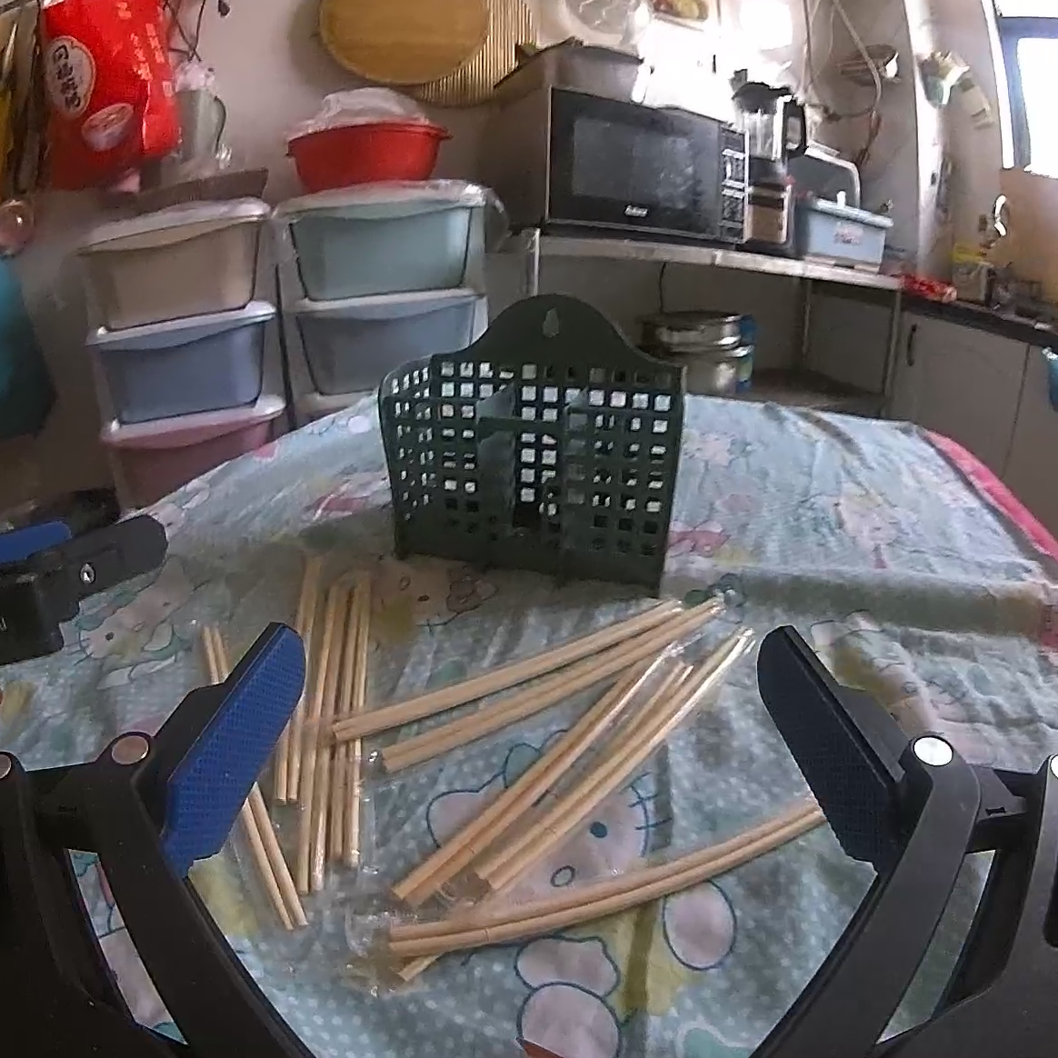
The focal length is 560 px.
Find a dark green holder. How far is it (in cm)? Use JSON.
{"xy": [538, 463], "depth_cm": 31.4}
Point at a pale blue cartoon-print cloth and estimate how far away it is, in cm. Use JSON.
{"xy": [856, 517], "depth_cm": 39.2}
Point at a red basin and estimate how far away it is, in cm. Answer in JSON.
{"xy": [365, 149], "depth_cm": 74.7}
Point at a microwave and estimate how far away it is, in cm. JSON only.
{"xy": [638, 163], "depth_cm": 88.8}
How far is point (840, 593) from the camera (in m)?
0.289
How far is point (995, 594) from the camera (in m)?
0.257
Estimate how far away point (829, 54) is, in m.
1.278
